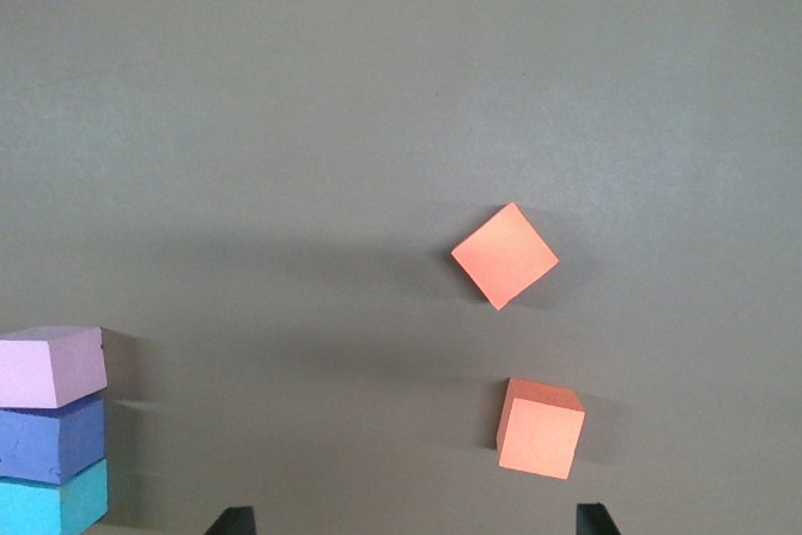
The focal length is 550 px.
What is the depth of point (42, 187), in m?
0.489
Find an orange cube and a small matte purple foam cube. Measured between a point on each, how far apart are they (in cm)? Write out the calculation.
Orange cube: pixel (542, 418), depth ~ 44.5 cm
Small matte purple foam cube: pixel (51, 365), depth ~ 45.2 cm
Gap in the image plane ~ 41.2 cm
Depth gap = 45.2 - 44.5 = 0.7 cm
Straight-line distance = sqrt(gap in the image plane**2 + depth gap**2) = sqrt(41.2**2 + 0.7**2) = 41.2 cm
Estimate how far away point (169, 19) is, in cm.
45.7
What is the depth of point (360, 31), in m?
0.451
